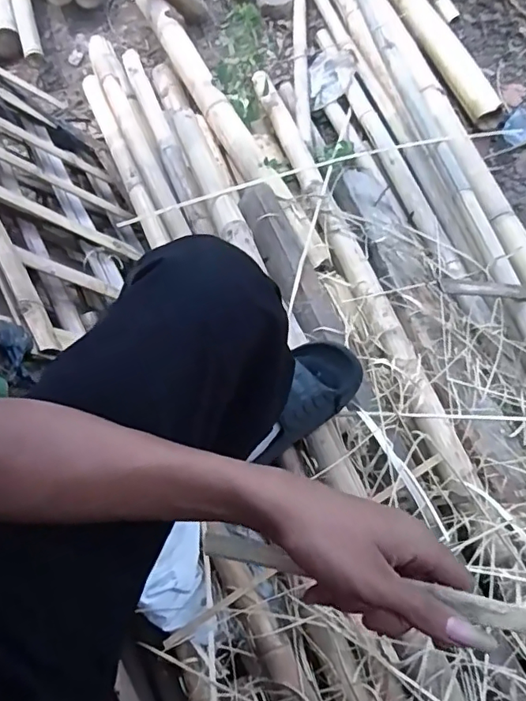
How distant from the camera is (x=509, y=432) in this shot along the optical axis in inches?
34.61

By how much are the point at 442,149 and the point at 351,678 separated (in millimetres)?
974

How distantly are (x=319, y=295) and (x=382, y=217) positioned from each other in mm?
306

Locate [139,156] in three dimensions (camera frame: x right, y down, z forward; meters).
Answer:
(-0.248, -0.389, 1.089)

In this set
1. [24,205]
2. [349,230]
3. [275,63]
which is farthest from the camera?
[275,63]

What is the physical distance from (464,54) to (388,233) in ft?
2.071

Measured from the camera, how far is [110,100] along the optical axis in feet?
3.856

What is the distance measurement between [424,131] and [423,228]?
287mm

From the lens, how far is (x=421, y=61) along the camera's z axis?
4.474ft

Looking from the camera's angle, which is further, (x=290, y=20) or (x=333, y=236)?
(x=290, y=20)

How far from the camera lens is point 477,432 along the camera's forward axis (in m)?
0.823

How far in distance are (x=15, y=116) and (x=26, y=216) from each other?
374 millimetres

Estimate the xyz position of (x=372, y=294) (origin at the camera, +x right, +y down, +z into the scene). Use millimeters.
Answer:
(193, -100, 959)

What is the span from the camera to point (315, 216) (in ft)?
3.508

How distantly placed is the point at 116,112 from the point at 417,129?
68.3 centimetres

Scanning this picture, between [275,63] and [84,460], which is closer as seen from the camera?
[84,460]

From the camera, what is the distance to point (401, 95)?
4.227 feet

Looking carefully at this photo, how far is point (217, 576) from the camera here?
2.426 feet

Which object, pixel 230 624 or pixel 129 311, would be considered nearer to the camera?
pixel 129 311

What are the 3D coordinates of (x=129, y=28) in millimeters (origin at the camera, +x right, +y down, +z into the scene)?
(-388, -938, 1582)

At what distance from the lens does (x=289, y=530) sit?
308 mm

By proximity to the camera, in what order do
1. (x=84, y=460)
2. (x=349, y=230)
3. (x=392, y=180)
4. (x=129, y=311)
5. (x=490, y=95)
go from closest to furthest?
(x=84, y=460) → (x=129, y=311) → (x=349, y=230) → (x=392, y=180) → (x=490, y=95)

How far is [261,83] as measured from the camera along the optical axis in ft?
4.357
